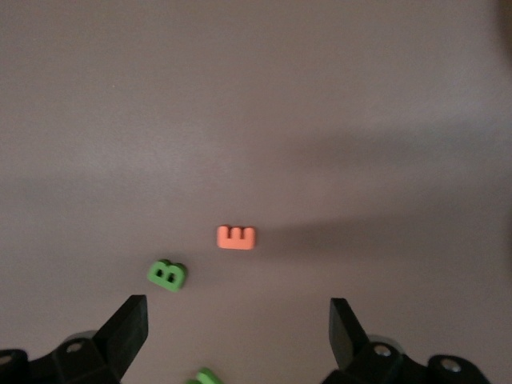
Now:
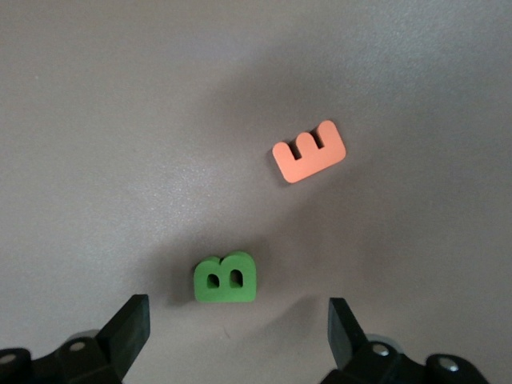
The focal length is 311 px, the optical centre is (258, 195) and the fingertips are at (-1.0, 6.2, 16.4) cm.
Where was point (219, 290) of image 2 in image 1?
[161, 278]
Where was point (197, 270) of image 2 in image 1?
[154, 263]
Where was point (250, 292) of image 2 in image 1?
[175, 287]
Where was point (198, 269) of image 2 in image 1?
[155, 263]
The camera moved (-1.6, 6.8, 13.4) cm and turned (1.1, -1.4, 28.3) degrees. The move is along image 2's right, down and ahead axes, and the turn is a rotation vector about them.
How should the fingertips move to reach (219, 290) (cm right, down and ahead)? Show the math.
Match in image 1: (161, 278)
Lens distortion: small
Without the rotation = (161, 278) rotated by (-1.1, 1.4, -28.3) degrees = (221, 318)
Disparity in y = 318 - 290 = 28 px
Pixels from centre = 318 - 195 = 123 px
Depth = (focal length * move down - pixels from centre * move ahead) / disparity = (311 * 6.8 - 123 * 13.4) / 28 = (2114.8 - 1648.2) / 28 = 466.6 / 28 = 16.7 cm
Right of the camera = (x - centre x) * depth / focal length = (219 - 258) * 16.7 / 311 = -2.1 cm
Down from the camera = (y - centre y) * depth / focal length = (290 - 195) * 16.7 / 311 = 5.1 cm
Offset = (right, down, depth) - fingertips = (-2.1, 5.1, 16.7) - (-1.0, 6.2, 16.4) = (-1.1, -1.1, 0.3) cm
Between the fingers? maybe
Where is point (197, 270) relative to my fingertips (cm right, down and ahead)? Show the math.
Match in image 1: (154, 263)
Lens distortion: small
Without the rotation = (154, 263) rotated by (-1.1, 1.4, -28.3) degrees = (207, 308)
Disparity in y = 308 - 270 = 38 px
Pixels from centre = 308 - 195 = 113 px
Depth = (focal length * move down - pixels from centre * move ahead) / disparity = (311 * 6.8 - 113 * 13.4) / 38 = (2114.8 - 1514.2) / 38 = 600.6 / 38 = 15.8 cm
Right of the camera = (x - centre x) * depth / focal length = (197 - 258) * 15.8 / 311 = -3.1 cm
Down from the camera = (y - centre y) * depth / focal length = (270 - 195) * 15.8 / 311 = 3.8 cm
Offset = (right, down, depth) - fingertips = (-3.1, 3.8, 15.8) - (-1.0, 6.2, 16.4) = (-2.1, -2.4, -0.6) cm
Between the fingers? no
